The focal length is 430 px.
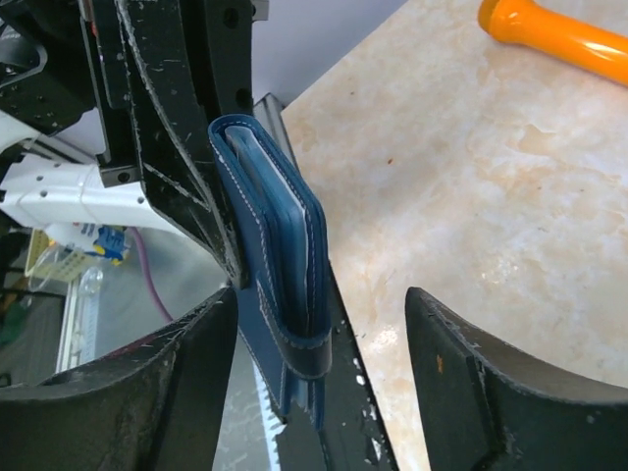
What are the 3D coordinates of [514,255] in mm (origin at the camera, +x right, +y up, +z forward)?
(173, -17, 356)

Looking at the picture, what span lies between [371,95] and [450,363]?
1.687 feet

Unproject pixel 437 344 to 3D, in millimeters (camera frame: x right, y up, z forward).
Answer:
(30, -26, 100)

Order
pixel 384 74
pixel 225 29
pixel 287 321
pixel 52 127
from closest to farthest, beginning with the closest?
pixel 287 321 → pixel 225 29 → pixel 52 127 → pixel 384 74

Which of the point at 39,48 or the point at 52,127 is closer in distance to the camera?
the point at 39,48

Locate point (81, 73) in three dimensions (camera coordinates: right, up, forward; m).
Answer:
(-0.142, 0.099, 0.265)

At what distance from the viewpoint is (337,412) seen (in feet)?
1.317

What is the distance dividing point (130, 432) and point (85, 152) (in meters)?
0.744

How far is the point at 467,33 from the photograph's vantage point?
49.2cm

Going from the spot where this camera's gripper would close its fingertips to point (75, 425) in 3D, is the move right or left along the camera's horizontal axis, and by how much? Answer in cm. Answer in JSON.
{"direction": "left", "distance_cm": 3.2}

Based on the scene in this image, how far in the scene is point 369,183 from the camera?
49.6 centimetres

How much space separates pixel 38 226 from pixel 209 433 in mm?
455

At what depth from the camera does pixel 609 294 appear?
11.85 inches

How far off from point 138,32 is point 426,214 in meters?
0.329

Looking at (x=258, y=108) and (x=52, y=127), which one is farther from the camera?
(x=258, y=108)

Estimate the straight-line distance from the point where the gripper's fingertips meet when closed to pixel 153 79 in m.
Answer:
0.105

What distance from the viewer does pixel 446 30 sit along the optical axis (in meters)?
0.515

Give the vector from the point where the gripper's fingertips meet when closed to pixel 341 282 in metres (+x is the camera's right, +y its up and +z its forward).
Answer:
(0.028, -0.030, 0.317)

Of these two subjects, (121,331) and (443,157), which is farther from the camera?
(121,331)

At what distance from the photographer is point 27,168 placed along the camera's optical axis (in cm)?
44.5

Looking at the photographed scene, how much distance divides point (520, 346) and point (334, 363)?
18.0cm

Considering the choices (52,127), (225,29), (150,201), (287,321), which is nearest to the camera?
(287,321)

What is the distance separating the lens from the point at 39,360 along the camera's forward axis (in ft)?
8.757

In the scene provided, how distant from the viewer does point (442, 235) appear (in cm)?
40.9

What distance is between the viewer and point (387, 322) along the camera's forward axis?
410 millimetres

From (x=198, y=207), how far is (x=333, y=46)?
0.546 meters

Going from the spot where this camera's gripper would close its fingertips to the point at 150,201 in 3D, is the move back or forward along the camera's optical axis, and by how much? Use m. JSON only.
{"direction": "forward", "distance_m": 0.063}
